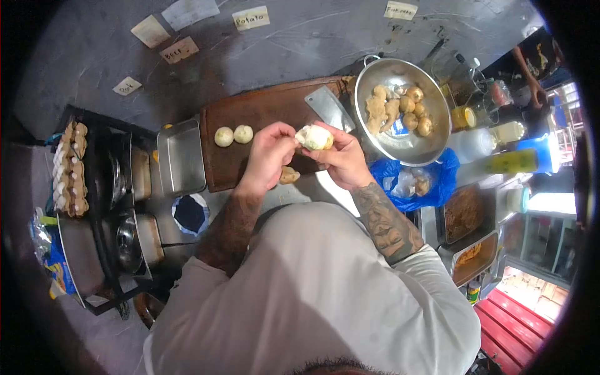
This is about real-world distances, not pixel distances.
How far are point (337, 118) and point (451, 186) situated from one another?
1.432ft

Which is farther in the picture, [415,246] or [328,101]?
[328,101]

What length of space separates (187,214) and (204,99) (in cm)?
41.7

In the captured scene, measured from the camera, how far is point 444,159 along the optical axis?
455mm

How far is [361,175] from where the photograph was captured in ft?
1.094

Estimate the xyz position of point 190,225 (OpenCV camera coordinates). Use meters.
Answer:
(-0.394, 0.167, 0.604)

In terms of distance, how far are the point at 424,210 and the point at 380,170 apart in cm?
30.9

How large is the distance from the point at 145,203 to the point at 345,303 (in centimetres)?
83.1

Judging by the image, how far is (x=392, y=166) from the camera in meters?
0.465

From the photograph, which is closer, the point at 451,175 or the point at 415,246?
the point at 415,246

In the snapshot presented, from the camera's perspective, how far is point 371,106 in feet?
1.745

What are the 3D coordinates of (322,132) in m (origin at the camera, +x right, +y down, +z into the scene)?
(0.040, -0.079, 0.315)

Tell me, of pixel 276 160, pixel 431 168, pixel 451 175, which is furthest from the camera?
pixel 431 168

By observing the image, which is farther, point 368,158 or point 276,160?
point 368,158

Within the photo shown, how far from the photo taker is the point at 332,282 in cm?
23.5

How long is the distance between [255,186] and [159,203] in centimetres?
56.5

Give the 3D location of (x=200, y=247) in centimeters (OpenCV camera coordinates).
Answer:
(-18.9, 12.9, 31.6)

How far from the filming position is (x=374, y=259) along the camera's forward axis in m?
0.291

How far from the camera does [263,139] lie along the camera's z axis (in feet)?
1.046

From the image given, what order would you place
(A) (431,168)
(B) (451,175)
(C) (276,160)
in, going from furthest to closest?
(A) (431,168) → (B) (451,175) → (C) (276,160)

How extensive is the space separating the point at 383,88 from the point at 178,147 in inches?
28.67

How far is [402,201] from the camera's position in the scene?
0.545m

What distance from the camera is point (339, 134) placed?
0.331 metres
